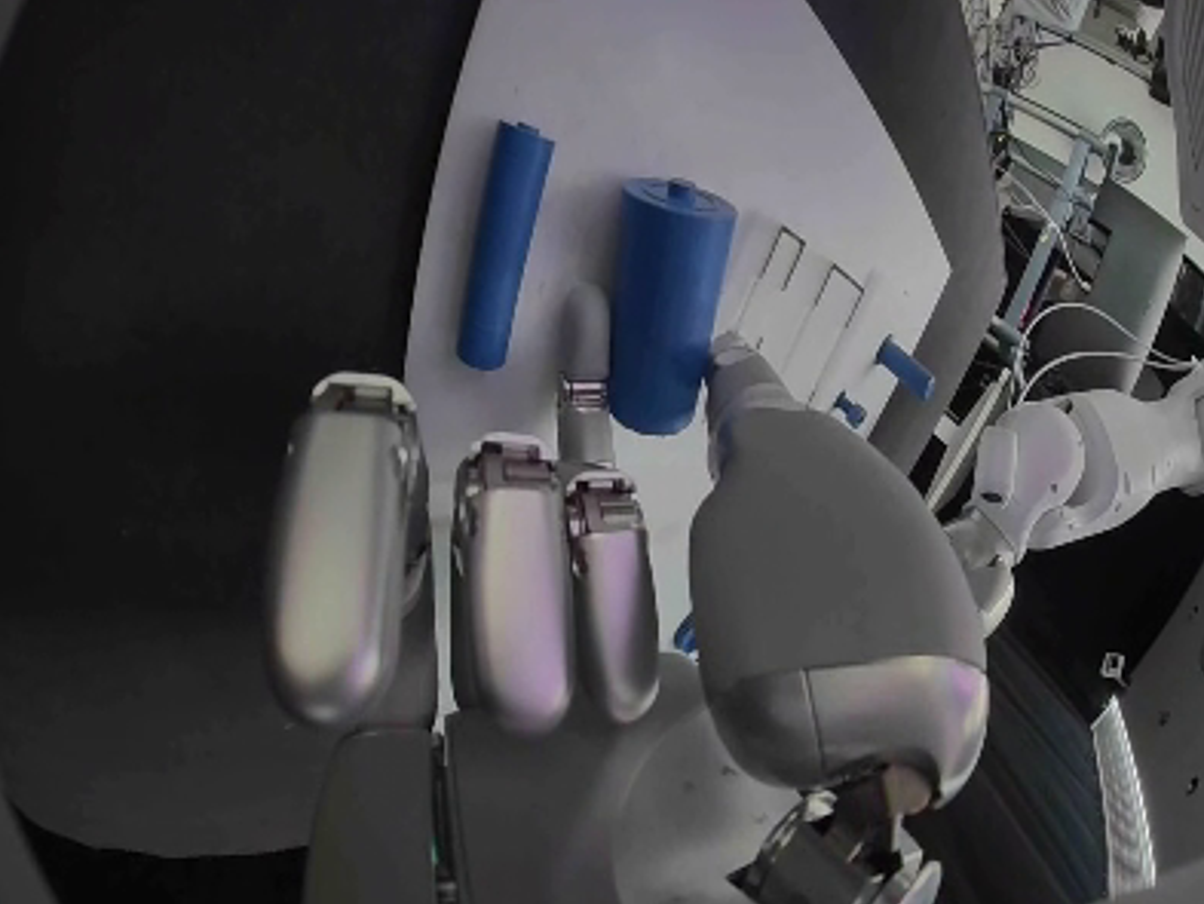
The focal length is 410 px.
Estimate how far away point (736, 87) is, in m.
0.117
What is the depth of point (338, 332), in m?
0.089
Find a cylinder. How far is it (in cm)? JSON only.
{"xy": [672, 234], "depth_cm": 10.1}
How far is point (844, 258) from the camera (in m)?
0.195
